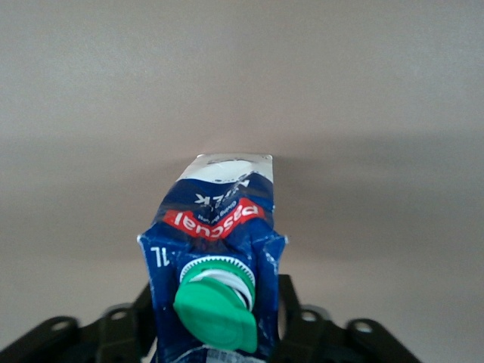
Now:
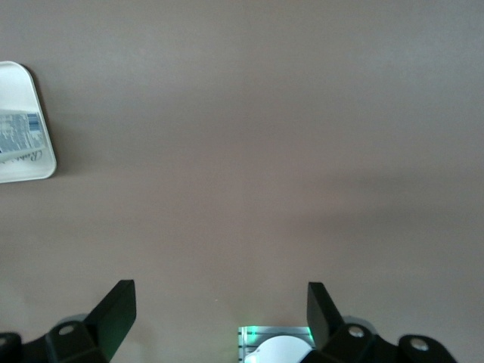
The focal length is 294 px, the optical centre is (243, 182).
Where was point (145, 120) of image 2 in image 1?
[67, 221]
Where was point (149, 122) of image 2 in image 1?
[73, 225]
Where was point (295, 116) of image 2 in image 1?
[327, 220]
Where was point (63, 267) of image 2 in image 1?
out of view
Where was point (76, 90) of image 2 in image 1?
out of view
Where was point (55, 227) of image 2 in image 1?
out of view
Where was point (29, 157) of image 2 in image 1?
out of view
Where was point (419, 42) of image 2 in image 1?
out of view
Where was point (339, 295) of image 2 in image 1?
out of view
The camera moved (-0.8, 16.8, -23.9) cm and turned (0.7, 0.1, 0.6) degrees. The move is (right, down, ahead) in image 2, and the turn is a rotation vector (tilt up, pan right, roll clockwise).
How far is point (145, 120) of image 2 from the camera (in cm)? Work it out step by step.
Match in image 1: (67, 221)
Lens distortion: small
Without the rotation = (67, 221) rotated by (-0.7, -0.1, -0.6) degrees = (66, 227)
Shift in y = 227 − 120 = 107 px
Pixels from centre = 227 − 182 = 45 px
Depth = (focal length × move down − pixels from centre × move ahead) / shift = (294 × 16.8 − 45 × (-23.9)) / 107 = (4939.2 − (-1075.5)) / 107 = 6014.7 / 107 = 56.2 cm
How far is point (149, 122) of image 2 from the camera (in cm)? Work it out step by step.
Match in image 1: (73, 225)
Lens distortion: small
Without the rotation = (73, 225) rotated by (-0.7, -0.1, -0.6) degrees = (72, 231)
Shift in y = 231 − 122 = 109 px
Pixels from centre = 231 − 182 = 49 px
Depth = (focal length × move down − pixels from centre × move ahead) / shift = (294 × 16.8 − 49 × (-23.9)) / 109 = (4939.2 − (-1171.1)) / 109 = 6110.3 / 109 = 56.1 cm
